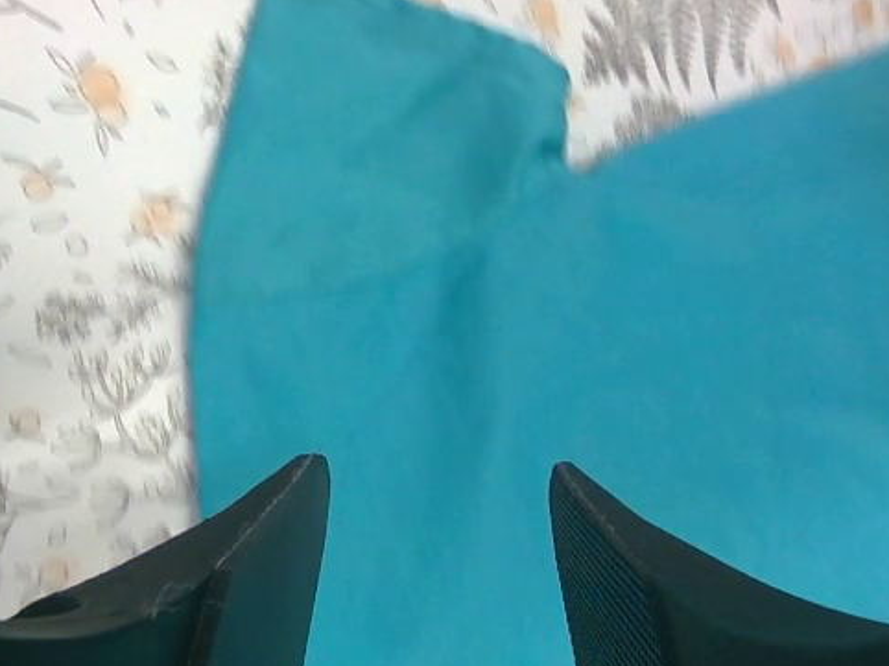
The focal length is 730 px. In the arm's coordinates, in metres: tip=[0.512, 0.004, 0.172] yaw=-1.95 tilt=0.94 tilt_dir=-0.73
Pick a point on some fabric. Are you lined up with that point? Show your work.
Fabric: at (771, 320)
Going straight down, the gripper lands at: (277, 425)
Error right in the image ≈ 0.268 m
Error up in the image ≈ 0.050 m
Image right, in the arm's axes = (cos(yaw), sin(yaw)) = (cos(-1.95), sin(-1.95)) = (-0.370, -0.929)
Image up, in the arm's axes = (-sin(yaw), cos(yaw)) = (0.929, -0.370)
Move = error right * image right + error up * image up = 0.268 * (-0.370, -0.929) + 0.050 * (0.929, -0.370) = (-0.053, -0.267) m
Goal = tip + move = (0.512, 0.004) + (-0.053, -0.267) = (0.459, -0.263) m
Length of the move = sqrt((-0.053)^2 + (-0.267)^2) = 0.272 m
Lined up (within 0.02 m)? 0.272 >= 0.02, so no
